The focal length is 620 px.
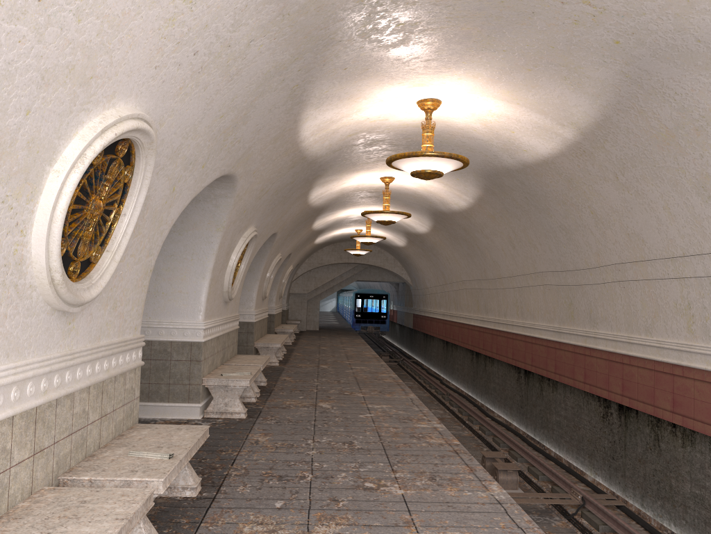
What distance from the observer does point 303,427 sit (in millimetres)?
7532

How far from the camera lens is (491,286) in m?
14.5

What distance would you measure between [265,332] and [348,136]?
9.23m

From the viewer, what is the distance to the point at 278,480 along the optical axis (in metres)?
5.33

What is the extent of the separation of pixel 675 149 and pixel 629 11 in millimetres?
1764

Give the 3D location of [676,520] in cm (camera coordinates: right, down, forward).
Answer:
(371, 292, 711)

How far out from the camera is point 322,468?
5.77m

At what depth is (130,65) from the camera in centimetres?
319

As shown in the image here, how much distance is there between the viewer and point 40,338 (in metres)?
3.30

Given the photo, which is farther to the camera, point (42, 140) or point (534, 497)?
point (534, 497)

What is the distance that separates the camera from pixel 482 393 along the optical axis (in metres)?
15.8

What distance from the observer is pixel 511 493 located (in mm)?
8235

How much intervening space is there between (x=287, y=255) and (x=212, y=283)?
9835 mm

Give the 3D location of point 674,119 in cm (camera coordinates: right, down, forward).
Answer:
(289, -133, 558)

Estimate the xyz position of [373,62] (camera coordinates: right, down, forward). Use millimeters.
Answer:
(171, -1967, 5943)

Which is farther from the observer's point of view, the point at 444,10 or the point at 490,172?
the point at 490,172

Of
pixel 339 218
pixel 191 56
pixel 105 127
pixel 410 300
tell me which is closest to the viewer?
pixel 105 127

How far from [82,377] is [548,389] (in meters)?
9.16

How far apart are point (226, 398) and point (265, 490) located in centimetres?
309

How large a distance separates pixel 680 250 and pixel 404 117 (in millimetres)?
3691

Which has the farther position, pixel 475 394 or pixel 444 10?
pixel 475 394

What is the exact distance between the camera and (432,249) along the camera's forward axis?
61.4 ft

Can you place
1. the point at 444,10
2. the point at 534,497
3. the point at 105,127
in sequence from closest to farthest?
1. the point at 105,127
2. the point at 444,10
3. the point at 534,497
